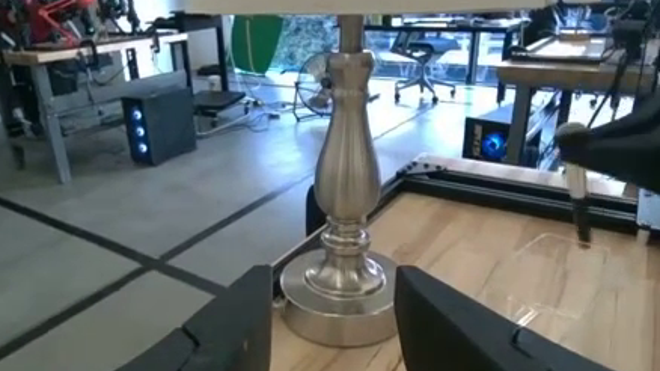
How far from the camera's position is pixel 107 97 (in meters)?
3.439

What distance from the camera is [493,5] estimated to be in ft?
0.976

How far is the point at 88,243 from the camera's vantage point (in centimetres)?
242.1

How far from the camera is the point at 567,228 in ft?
2.094

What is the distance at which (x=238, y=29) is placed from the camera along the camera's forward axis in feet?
17.520

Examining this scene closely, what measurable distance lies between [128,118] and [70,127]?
2.419 ft

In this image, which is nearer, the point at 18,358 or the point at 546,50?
the point at 18,358

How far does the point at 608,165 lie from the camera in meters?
0.371

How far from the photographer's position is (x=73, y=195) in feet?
9.850

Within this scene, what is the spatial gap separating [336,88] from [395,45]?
4.654 metres

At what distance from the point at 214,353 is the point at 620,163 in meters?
0.377

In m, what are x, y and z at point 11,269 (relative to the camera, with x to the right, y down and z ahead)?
(-1.522, 0.398, 2.188)

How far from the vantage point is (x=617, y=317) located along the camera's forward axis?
18.53 inches

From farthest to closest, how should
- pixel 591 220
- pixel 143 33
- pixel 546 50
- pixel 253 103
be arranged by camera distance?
1. pixel 253 103
2. pixel 143 33
3. pixel 546 50
4. pixel 591 220

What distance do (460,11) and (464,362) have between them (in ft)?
0.828

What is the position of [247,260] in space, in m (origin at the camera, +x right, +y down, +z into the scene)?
(-0.387, 0.349, 2.247)

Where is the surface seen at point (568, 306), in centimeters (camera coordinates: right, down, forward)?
(23.1, 11.8, 48.6)

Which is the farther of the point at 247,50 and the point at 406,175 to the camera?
the point at 247,50

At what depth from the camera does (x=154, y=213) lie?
108.12 inches

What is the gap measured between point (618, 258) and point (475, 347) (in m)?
0.588

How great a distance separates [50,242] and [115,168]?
44.33 inches

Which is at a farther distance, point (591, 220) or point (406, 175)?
point (406, 175)

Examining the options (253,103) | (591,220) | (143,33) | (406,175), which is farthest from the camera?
(253,103)
